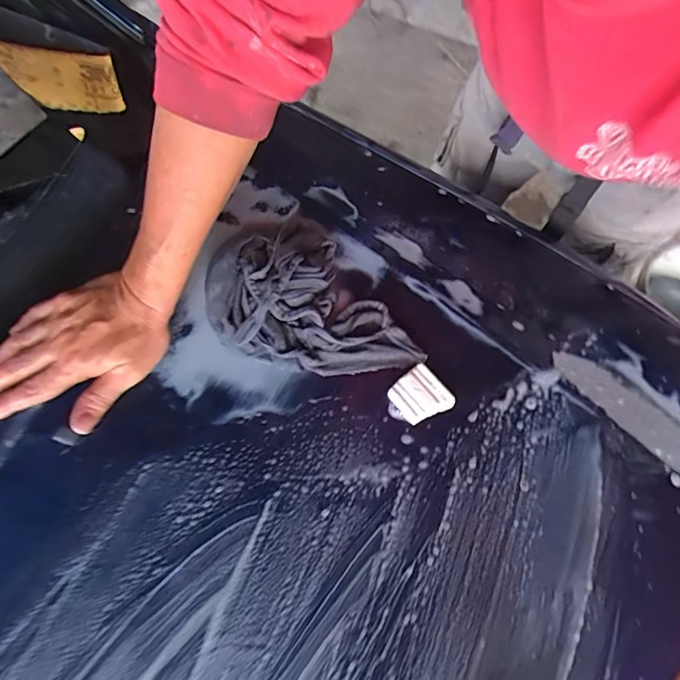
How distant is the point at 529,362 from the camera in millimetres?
515

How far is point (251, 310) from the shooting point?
1.411 feet

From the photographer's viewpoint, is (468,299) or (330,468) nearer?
(330,468)

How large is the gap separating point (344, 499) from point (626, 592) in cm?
29.1

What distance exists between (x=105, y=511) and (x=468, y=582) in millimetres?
325

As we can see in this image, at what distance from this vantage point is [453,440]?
0.454 m

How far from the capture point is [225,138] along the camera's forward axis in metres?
0.347

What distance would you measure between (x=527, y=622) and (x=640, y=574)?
13.6 cm

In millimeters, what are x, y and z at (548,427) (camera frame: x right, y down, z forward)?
(223, 94, 484)

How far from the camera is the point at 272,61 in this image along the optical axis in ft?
1.053

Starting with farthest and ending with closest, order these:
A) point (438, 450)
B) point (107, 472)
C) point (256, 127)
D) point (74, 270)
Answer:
point (74, 270) > point (438, 450) > point (107, 472) > point (256, 127)

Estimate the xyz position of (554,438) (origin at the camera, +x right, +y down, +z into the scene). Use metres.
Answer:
(0.227, 0.104, 0.481)

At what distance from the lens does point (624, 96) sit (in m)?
0.234

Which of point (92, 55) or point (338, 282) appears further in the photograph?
point (92, 55)

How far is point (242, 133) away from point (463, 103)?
1.684 feet

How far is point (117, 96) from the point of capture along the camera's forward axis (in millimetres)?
555

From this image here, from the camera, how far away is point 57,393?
403 mm

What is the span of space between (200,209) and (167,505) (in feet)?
0.830

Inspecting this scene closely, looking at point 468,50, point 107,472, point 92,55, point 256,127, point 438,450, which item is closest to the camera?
point 256,127

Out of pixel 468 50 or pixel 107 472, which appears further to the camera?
pixel 468 50

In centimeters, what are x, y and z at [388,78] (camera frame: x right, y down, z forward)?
(22.6, -122.6, 212.5)

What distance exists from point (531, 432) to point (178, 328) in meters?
0.378

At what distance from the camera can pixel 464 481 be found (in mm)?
441
